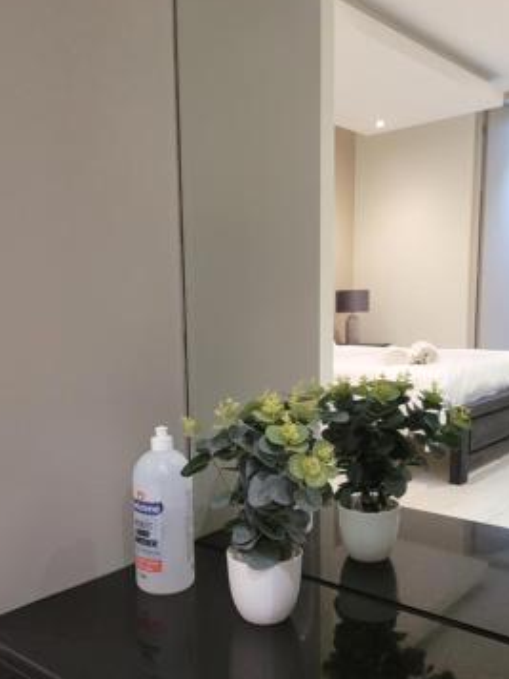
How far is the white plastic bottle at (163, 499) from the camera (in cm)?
95.7
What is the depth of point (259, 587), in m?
0.876
